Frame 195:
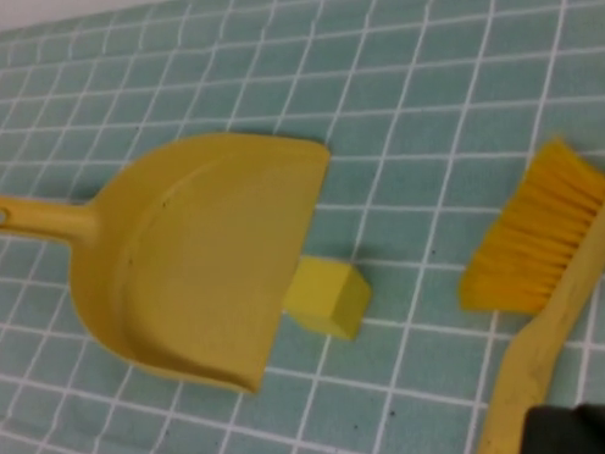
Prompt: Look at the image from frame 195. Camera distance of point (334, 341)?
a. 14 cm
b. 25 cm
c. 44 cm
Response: c

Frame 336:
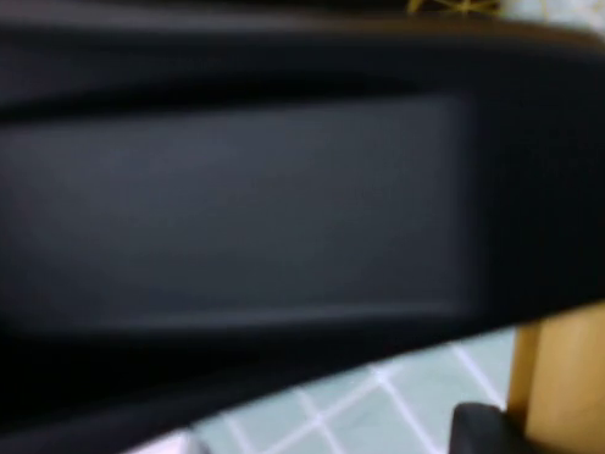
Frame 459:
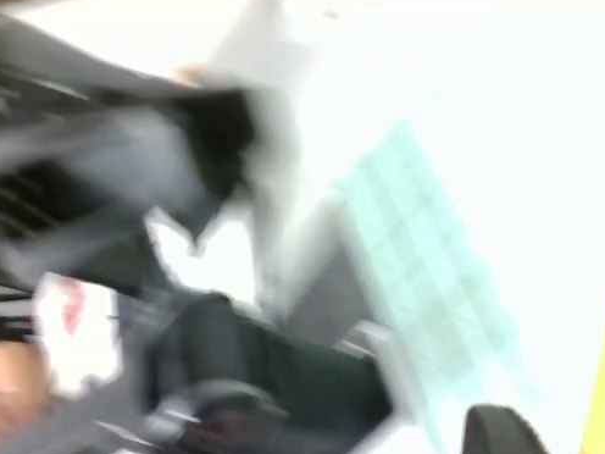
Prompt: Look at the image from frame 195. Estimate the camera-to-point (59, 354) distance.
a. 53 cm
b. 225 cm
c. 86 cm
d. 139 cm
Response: a

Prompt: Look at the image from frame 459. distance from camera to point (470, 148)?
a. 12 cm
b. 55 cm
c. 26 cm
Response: b

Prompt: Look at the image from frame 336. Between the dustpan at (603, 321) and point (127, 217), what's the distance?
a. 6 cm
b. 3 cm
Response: a

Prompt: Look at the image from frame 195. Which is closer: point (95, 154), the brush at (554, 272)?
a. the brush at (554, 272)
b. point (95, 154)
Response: a

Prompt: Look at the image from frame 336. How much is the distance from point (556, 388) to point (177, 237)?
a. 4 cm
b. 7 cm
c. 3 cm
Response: b

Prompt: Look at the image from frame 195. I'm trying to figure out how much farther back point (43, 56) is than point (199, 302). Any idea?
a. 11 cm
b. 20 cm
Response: b

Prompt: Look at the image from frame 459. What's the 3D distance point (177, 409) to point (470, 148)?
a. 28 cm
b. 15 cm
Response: a

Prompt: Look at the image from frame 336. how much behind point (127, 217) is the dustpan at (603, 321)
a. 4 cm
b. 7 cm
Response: a

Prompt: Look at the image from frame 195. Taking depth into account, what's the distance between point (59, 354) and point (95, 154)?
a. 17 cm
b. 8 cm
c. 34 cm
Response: a

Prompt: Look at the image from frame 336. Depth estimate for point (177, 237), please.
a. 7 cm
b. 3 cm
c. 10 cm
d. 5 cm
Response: d

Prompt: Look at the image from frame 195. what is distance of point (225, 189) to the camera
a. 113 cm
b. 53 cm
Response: b

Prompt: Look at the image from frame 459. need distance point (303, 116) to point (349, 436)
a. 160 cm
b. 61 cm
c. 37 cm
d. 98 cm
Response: c

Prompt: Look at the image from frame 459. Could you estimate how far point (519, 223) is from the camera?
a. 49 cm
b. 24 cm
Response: a

